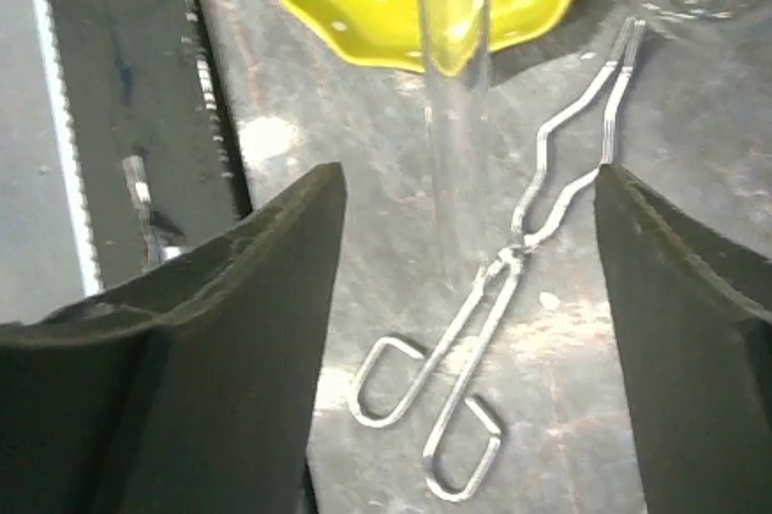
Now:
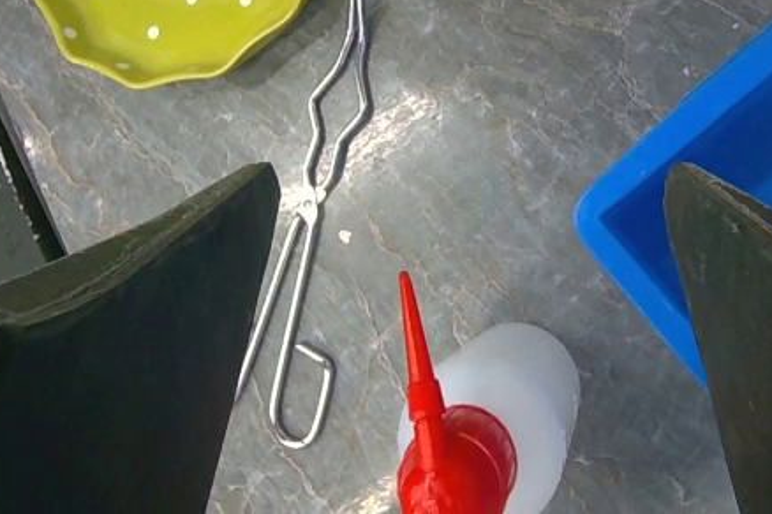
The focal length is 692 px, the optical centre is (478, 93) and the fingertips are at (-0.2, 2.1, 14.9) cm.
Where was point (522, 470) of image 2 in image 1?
out of view
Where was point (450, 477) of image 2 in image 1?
out of view
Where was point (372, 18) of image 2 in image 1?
[645, 48]
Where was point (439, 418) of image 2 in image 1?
out of view
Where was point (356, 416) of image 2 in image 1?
[516, 495]
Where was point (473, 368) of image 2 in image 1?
out of view
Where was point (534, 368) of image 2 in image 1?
out of view
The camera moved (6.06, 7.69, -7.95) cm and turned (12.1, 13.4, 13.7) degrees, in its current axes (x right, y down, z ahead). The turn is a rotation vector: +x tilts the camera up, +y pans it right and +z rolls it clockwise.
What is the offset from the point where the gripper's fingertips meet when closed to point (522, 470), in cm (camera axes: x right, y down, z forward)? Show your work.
Match in image 1: out of view, so can't triangulate
Depth ≈ 21.7 cm
Right of the camera ≈ 1.4 cm
Down from the camera ≈ 12.0 cm
From the fingertips = (right, down, depth) − fingertips = (1.4, 12.0, 21.7) − (-0.2, 2.1, 14.9) = (1.6, 9.9, 6.8) cm
Is that point where the fingertips would close? no
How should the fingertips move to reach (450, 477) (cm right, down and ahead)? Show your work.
Match in image 1: out of view, so can't triangulate
Depth ≈ 18.9 cm
Right of the camera = (x − centre x) × depth ÷ focal length = (450 − 478) × 18.9 ÷ 692 = -0.8 cm
Down from the camera = (y − centre y) × depth ÷ focal length = (477 − 93) × 18.9 ÷ 692 = 10.5 cm
From the fingertips = (right, down, depth) − fingertips = (-0.8, 10.5, 18.9) − (-0.2, 2.1, 14.9) = (-0.6, 8.4, 4.0) cm
Is that point where the fingertips would close? no
